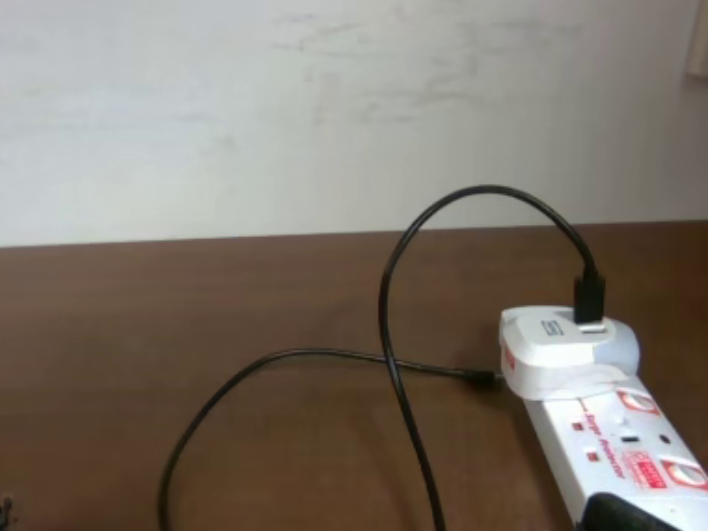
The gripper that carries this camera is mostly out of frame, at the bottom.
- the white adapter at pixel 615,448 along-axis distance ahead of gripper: 17.2 cm
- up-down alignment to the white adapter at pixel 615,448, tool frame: Down 12.3 cm
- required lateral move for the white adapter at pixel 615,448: Right
